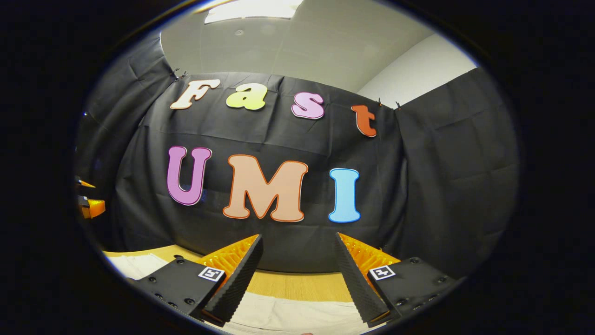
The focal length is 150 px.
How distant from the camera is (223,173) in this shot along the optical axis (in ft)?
2.024

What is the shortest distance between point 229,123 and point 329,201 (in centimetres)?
66.6

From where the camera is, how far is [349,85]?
89.17 inches

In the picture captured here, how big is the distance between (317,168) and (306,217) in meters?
0.264

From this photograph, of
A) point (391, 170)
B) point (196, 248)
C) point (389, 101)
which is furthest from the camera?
point (389, 101)

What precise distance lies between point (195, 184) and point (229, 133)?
32.7 cm

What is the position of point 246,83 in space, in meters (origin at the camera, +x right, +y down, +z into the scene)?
(-0.328, -0.634, 0.748)

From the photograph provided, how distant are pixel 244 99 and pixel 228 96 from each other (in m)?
0.105

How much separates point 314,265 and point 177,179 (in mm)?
836

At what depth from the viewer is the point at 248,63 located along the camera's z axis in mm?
1741

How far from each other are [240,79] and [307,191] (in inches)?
35.02

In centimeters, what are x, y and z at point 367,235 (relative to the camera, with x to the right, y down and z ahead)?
(36.3, 38.1, 65.5)

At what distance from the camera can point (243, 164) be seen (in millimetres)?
642

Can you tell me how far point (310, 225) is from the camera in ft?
2.071

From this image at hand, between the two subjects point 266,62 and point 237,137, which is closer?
point 237,137

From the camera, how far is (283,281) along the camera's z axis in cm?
50.5

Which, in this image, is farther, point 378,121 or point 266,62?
point 266,62

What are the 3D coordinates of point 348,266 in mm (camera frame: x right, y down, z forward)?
(40, 86, 90)

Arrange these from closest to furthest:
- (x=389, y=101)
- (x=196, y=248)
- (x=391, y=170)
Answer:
(x=196, y=248) < (x=391, y=170) < (x=389, y=101)

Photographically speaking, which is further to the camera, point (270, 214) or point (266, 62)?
point (266, 62)

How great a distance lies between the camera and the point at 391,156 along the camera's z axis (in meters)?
0.828

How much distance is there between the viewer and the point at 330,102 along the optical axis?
2.802 feet

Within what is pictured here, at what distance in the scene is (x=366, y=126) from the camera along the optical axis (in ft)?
2.800
